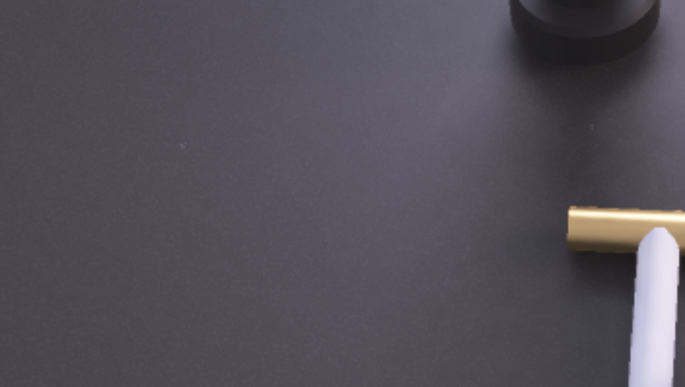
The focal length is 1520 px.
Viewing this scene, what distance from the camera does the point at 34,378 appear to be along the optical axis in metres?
0.933

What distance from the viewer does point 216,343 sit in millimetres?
928

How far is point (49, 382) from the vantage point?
3.050 feet

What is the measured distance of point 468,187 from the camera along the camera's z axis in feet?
3.178

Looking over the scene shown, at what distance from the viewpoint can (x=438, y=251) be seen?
0.942 metres
